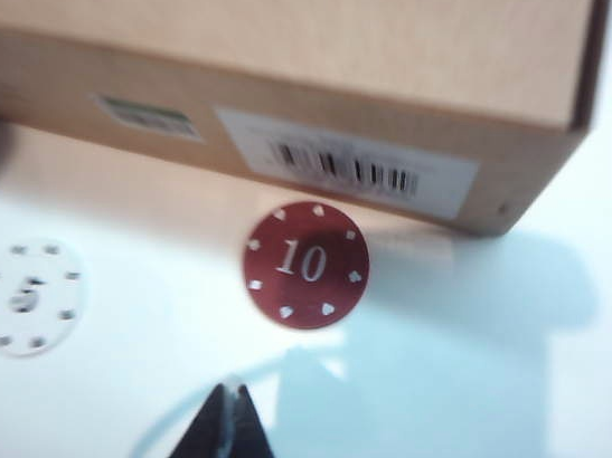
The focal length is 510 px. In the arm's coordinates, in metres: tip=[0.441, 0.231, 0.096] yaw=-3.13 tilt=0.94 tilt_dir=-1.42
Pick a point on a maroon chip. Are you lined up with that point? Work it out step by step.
Maroon chip: pixel (306, 251)
Spot straight below the gripper: (284, 388)
Offset right in the image ≈ 0.006 m
Offset up in the image ≈ 0.038 m
Image right, in the arm's axes = (cos(yaw), sin(yaw)) = (cos(-3.13), sin(-3.13)) = (-1.000, -0.012)
Image up, in the arm's axes = (-sin(yaw), cos(yaw)) = (0.012, -1.000)
Move = offset right × image right + offset up × image up = 0.006 × (-1.000, -0.012) + 0.038 × (0.012, -1.000) = (-0.006, -0.038) m
Goal = tip + move = (0.441, 0.231) + (-0.006, -0.038) = (0.435, 0.193) m
Length of the move = √((-0.006)² + (-0.038)²) = 0.038 m
Lined up (within 0.02 m)? 0.038 ≥ 0.02, so no
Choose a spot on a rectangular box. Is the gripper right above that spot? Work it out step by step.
Rectangular box: pixel (402, 67)
Spot straight below the gripper: (284, 388)
Offset right in the image ≈ 0.035 m
Offset up in the image ≈ 0.055 m
Image right, in the arm's axes = (cos(yaw), sin(yaw)) = (cos(-3.13), sin(-3.13)) = (-1.000, -0.012)
Image up, in the arm's axes = (-sin(yaw), cos(yaw)) = (0.012, -1.000)
Move = offset right × image right + offset up × image up = 0.035 × (-1.000, -0.012) + 0.055 × (0.012, -1.000) = (-0.034, -0.055) m
Goal = tip + move = (0.441, 0.231) + (-0.034, -0.055) = (0.407, 0.176) m
Length of the move = √((-0.034)² + (-0.055)²) = 0.065 m
Lined up (within 0.02 m)? 0.065 ≥ 0.02, so no
